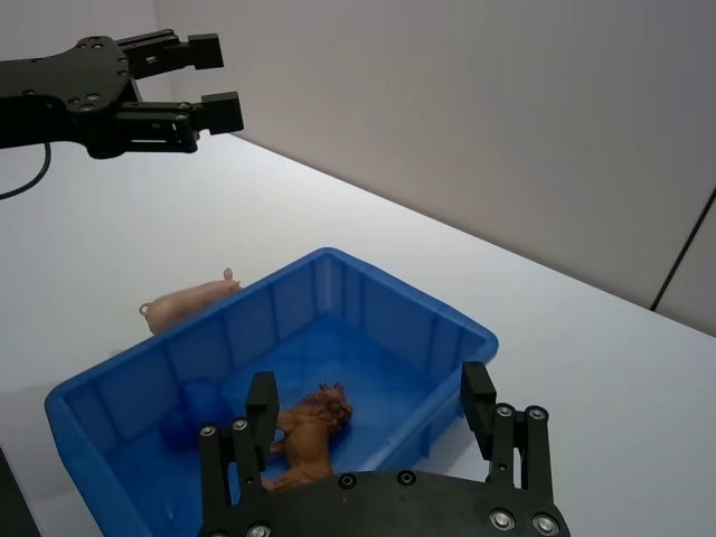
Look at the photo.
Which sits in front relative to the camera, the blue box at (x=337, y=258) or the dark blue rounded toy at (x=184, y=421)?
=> dark blue rounded toy
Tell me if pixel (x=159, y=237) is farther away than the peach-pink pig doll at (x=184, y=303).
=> yes
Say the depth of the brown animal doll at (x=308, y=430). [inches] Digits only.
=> 11.6
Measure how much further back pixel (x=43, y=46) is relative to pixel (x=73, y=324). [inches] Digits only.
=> 13.2
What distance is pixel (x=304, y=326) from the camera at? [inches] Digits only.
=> 16.4
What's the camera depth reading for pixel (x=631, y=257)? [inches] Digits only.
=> 18.1
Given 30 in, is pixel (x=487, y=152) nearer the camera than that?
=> yes
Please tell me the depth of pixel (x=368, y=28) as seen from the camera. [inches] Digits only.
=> 22.1
